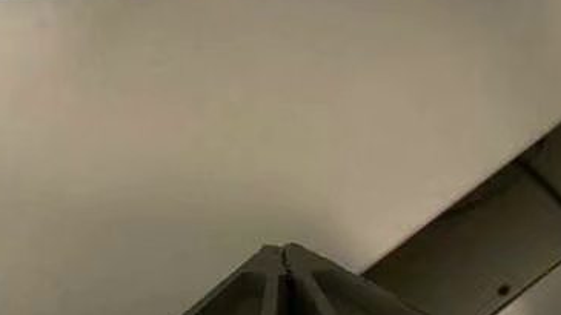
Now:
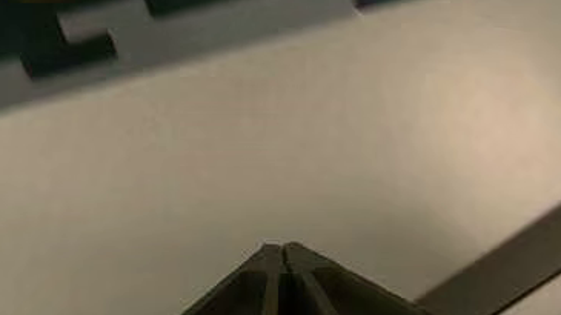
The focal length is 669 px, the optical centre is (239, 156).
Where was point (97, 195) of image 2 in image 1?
[77, 164]
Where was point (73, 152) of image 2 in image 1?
[63, 125]
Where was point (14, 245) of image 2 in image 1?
[6, 202]
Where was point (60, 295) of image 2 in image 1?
[34, 257]
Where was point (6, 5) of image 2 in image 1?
out of view
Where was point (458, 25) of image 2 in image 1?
[344, 55]
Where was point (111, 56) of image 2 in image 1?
out of view
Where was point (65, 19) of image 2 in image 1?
out of view
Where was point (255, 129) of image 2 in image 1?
[199, 121]
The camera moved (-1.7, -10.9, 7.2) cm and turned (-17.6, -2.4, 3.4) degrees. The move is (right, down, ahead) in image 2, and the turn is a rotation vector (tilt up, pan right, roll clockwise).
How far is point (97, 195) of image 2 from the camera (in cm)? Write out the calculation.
Same point in image 1: (77, 164)
Lens distortion: small
Corrected for the turn = (77, 164) rotated by (17.6, 2.4, -3.4) degrees = (95, -37)
Disparity in y = -37 − 195 = -232 px
Pixels from centre = -37 − 156 = -193 px
Depth = (focal length × move down − pixels from centre × move ahead) / disparity = (669 × (-10.9) − (-193) × 7.2) / (-232) = (-7292.1 − (-1389.6)) / (-232) = -5902.5 / (-232) = 25.4 cm
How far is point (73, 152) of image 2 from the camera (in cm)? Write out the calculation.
Same point in image 1: (63, 125)
Lens distortion: small
Corrected for the turn = (63, 125) rotated by (17.6, 2.4, -3.4) degrees = (75, -79)
Disparity in y = -79 − 152 = -231 px
Pixels from centre = -79 − 156 = -235 px
Depth = (focal length × move down − pixels from centre × move ahead) / disparity = (669 × (-10.9) − (-235) × 7.2) / (-231) = (-7292.1 − (-1692)) / (-231) = -5600.1 / (-231) = 24.2 cm
